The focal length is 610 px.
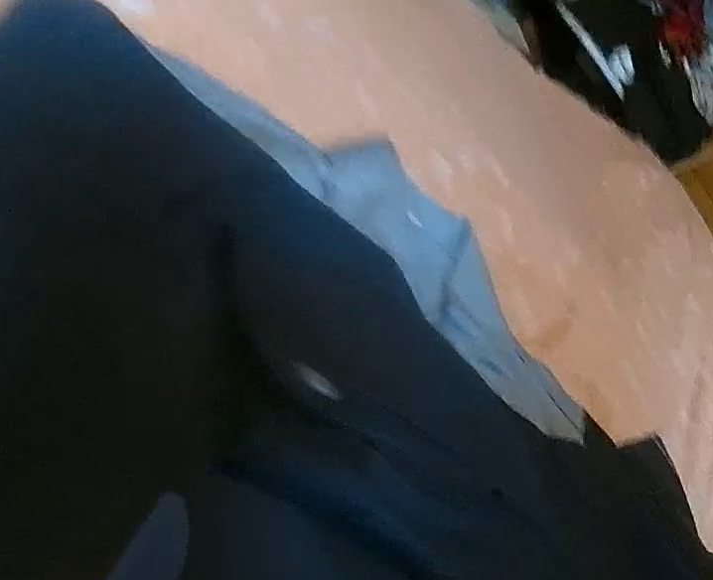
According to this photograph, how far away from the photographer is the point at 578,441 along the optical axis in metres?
0.441

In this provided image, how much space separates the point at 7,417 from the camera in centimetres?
13.0

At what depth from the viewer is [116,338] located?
6.58 inches

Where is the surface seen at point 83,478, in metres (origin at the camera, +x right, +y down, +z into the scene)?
(-0.069, 0.046, 0.138)

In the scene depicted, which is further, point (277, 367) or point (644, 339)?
point (644, 339)

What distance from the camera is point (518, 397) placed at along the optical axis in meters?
0.388

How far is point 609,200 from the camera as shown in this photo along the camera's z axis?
89.5 centimetres

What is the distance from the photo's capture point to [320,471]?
194 mm

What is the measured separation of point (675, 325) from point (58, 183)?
834 mm

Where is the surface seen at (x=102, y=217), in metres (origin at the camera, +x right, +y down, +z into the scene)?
(-0.081, -0.023, 0.182)

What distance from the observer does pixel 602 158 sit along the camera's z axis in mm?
1018

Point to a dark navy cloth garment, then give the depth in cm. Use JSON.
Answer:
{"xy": [95, 303], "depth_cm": 16.6}

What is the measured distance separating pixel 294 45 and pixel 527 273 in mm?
287

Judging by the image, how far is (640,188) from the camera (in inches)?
40.91

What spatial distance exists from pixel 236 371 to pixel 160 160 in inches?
3.28

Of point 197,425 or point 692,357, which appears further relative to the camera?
point 692,357

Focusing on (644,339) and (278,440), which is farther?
(644,339)

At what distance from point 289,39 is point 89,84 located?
0.677ft
